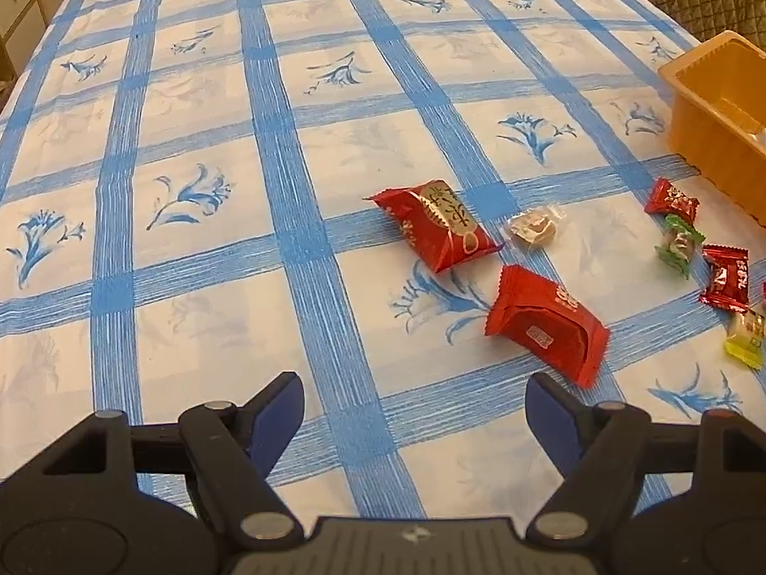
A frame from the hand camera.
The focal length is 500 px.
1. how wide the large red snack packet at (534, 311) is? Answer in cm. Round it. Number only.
3
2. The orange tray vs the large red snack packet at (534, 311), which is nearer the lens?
large red snack packet
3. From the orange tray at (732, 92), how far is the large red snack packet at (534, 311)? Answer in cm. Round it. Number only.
38
